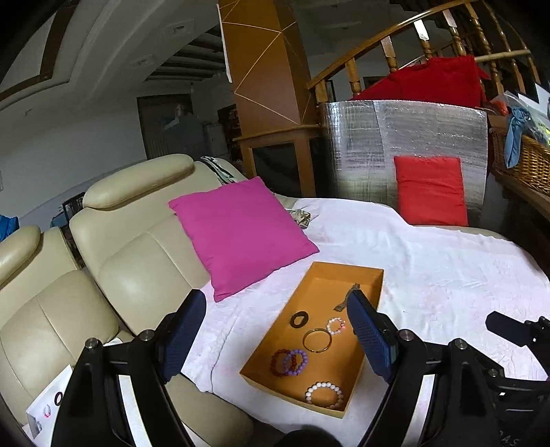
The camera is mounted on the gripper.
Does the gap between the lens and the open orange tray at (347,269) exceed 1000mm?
nope

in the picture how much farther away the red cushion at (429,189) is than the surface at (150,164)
Around 135mm, I think.

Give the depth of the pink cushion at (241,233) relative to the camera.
It's about 634mm away.

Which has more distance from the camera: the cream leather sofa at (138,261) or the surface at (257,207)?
I think the surface at (257,207).

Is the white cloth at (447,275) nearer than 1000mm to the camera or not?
yep

